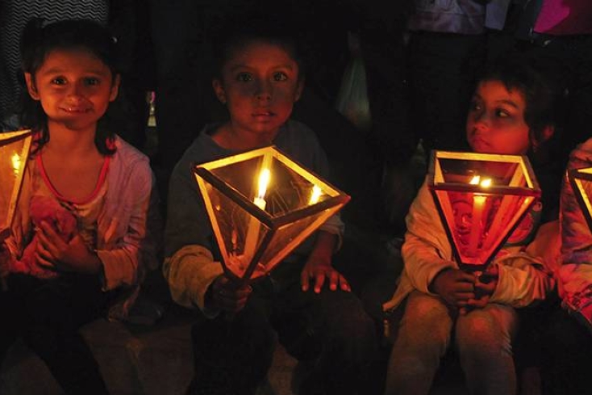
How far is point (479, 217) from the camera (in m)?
2.30
